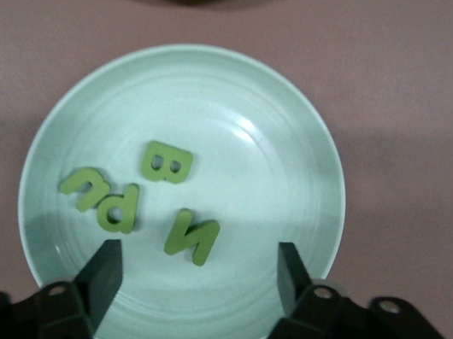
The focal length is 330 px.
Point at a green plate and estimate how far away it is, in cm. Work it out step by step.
Position in the image: (312, 150)
Edges: (19, 192), (344, 192)
Apparent span = 344 - 19 = 325 px
Physical span: about 19.5 cm
Distance from the camera = focal length * physical span / apparent span = 330 * 19.5 / 325 = 19.8 cm
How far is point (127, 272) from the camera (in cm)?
21.8
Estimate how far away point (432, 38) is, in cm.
23.9
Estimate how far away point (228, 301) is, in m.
0.225
